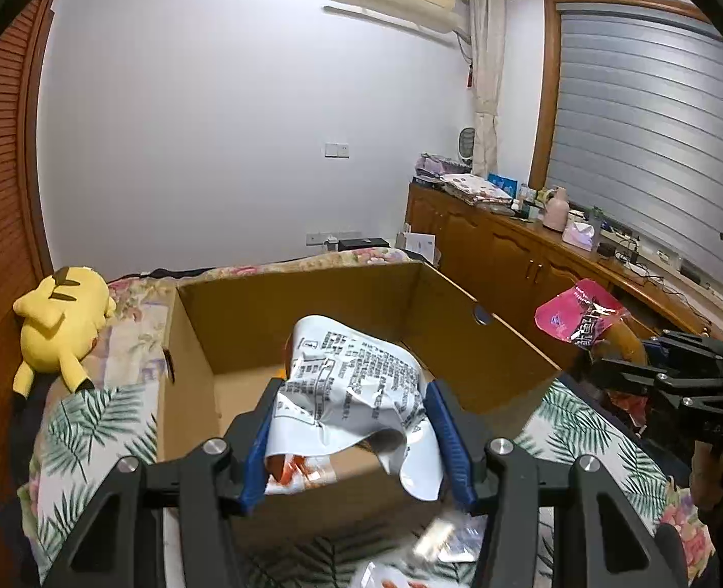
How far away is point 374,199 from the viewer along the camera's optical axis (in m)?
2.161

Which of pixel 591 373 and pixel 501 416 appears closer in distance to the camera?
pixel 591 373

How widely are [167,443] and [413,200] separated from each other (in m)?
2.264

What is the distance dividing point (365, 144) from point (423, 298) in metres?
1.817

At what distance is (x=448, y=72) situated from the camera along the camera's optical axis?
6.074ft

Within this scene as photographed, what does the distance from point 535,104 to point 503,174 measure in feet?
1.842

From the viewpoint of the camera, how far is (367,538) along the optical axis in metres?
0.200

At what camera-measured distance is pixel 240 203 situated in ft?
5.746

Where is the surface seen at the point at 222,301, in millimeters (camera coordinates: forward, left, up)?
(312, 148, -8)

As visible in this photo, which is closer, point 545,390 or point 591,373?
point 591,373

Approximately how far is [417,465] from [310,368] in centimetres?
4.7

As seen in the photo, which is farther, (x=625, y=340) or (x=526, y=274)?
(x=526, y=274)

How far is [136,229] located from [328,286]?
176.8 cm

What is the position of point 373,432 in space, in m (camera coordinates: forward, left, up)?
(0.093, -0.004, -0.044)

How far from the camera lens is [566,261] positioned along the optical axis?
1205 mm

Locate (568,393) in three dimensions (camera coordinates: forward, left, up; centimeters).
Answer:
(37.3, -30.7, -14.4)

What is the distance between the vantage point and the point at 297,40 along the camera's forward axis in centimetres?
136.9

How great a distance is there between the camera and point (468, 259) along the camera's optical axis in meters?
1.803

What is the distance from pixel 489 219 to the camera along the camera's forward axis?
1.597m

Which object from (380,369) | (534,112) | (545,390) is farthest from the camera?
(534,112)

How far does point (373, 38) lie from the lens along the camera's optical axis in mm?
1533

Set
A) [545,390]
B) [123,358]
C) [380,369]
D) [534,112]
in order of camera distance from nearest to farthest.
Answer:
1. [380,369]
2. [545,390]
3. [123,358]
4. [534,112]

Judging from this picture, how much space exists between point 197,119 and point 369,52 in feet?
3.752
